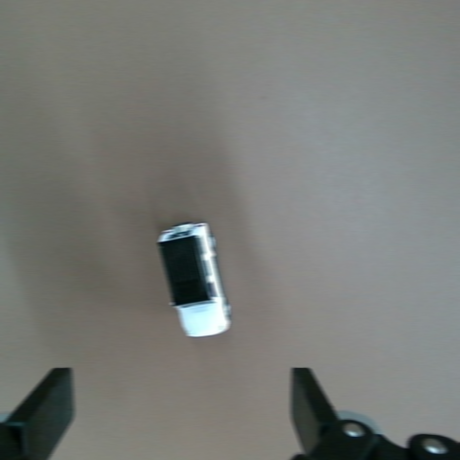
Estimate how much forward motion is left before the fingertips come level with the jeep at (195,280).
That'd be 21.8 centimeters.

